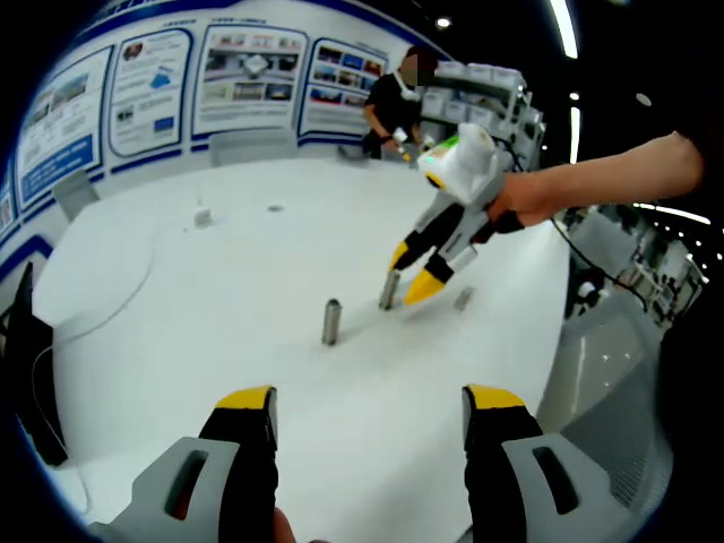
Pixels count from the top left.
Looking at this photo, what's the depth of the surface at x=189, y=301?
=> 244 mm, roughly.
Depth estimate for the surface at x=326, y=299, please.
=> It's about 302 mm away.
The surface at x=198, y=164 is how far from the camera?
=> It's 1487 mm away.
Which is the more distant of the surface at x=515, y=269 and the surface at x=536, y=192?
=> The farther one is the surface at x=515, y=269.
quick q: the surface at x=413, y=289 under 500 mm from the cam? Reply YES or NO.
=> YES
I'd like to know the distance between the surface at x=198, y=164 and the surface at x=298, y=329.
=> Estimated: 2068 mm.
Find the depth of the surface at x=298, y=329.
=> Its depth is about 254 mm.
